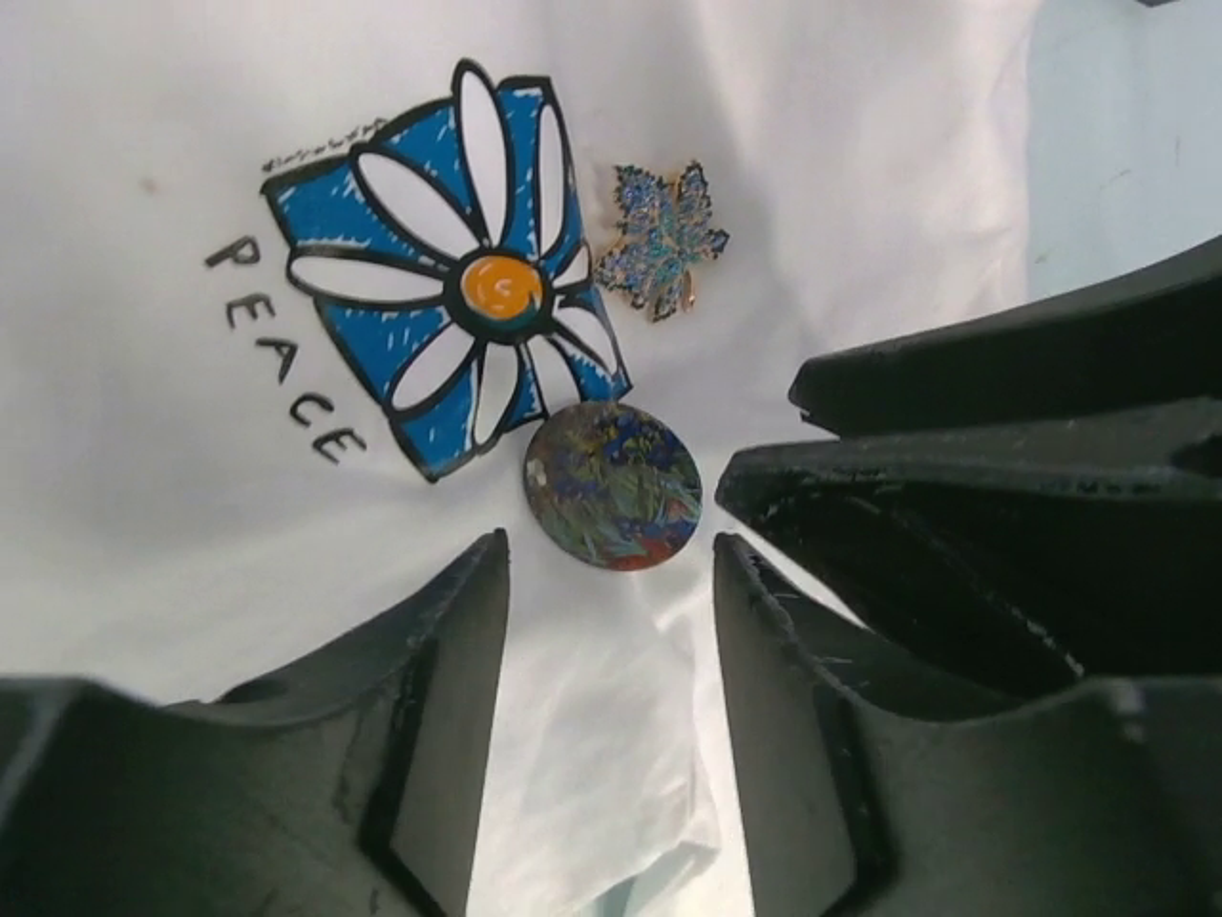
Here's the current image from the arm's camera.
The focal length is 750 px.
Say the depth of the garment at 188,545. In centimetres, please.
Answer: Approximately 14 centimetres.
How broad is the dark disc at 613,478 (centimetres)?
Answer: Approximately 4 centimetres.
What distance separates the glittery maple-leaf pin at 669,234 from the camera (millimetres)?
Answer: Approximately 185 millimetres.
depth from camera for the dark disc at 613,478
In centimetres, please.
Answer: Approximately 17 centimetres.
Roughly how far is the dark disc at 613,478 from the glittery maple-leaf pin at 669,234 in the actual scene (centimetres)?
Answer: Approximately 6 centimetres.
